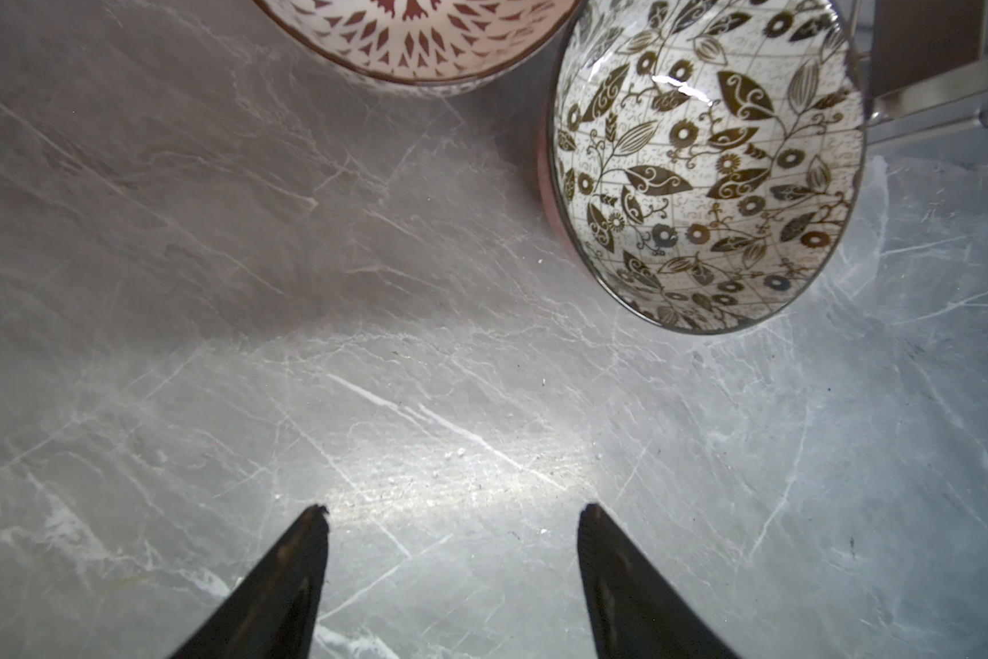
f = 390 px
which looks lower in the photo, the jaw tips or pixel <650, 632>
pixel <650, 632>
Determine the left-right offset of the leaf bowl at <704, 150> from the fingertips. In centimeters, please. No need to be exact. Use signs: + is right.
11
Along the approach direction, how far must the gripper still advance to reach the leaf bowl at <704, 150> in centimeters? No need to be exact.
12
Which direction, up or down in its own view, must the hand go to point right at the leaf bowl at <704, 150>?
up
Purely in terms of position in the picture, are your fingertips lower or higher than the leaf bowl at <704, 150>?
lower
